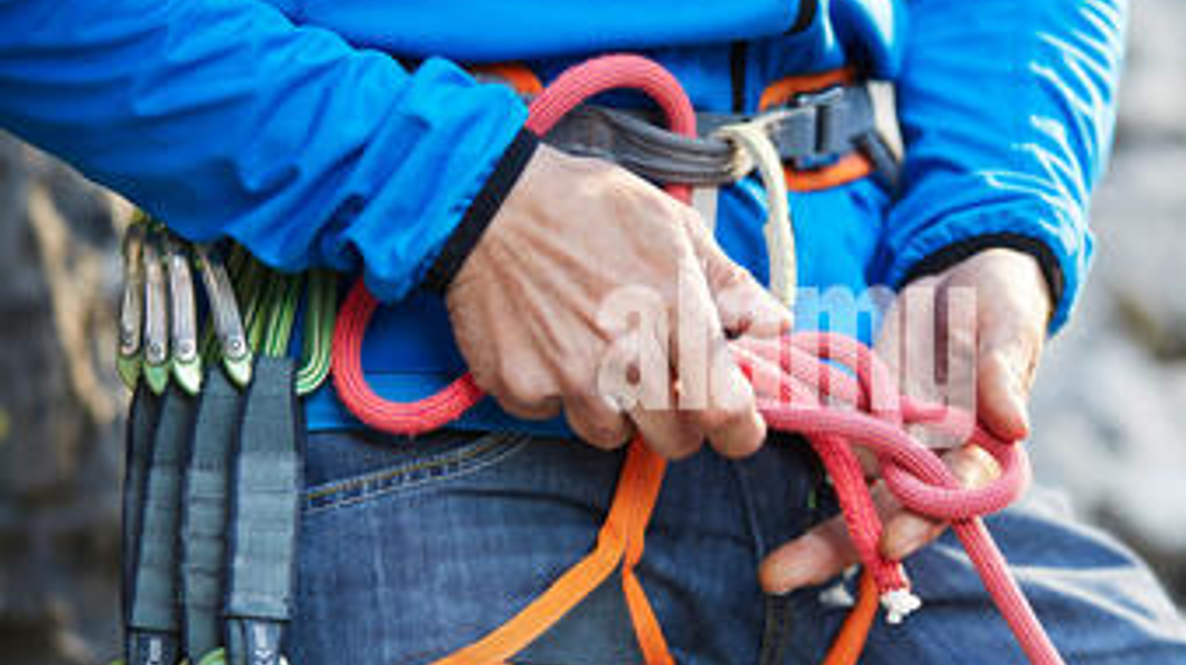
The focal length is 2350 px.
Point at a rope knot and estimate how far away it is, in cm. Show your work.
Position in the image: (872, 425)
Opposite edges: (739, 341), (956, 523)
Size in the image = √((956 - 739)² + (523 - 341)²) = 283 px
Real size ≈ 11.1 cm
Distance = focal length · real size / size in the image = 2350 · 11.1 / 283 = 92.2 cm
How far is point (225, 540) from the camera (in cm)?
89.0
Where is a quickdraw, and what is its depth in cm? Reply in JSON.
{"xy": [204, 568], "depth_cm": 89.9}
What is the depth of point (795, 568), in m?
0.975
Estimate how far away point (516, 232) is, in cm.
87.5
